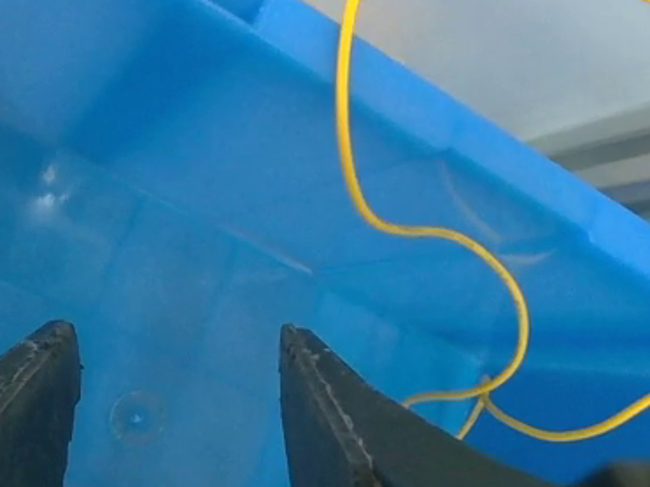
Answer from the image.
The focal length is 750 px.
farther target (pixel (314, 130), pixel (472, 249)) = pixel (472, 249)
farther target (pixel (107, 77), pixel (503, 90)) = pixel (503, 90)
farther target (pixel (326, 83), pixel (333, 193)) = pixel (333, 193)
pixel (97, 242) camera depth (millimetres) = 211
